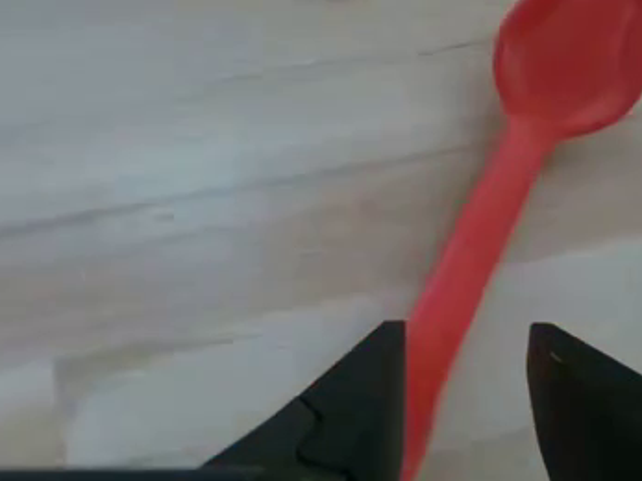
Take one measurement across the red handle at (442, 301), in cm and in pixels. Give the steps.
Actual span ≈ 1.4 cm
Edges: (422, 293), (473, 314)
Apparent span = sqrt((473 - 422)^2 + (314 - 293)^2) = 55 px
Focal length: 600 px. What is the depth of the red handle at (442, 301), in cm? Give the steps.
Depth = focal length * actual span / apparent span = 600 * 1.4 / 55 = 15.3 cm
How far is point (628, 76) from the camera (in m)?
0.151
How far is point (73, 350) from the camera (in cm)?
15.3
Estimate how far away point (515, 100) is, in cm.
15.3
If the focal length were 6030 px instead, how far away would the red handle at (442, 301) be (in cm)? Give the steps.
Depth = focal length * actual span / apparent span = 6030 * 1.4 / 55 = 153.5 cm
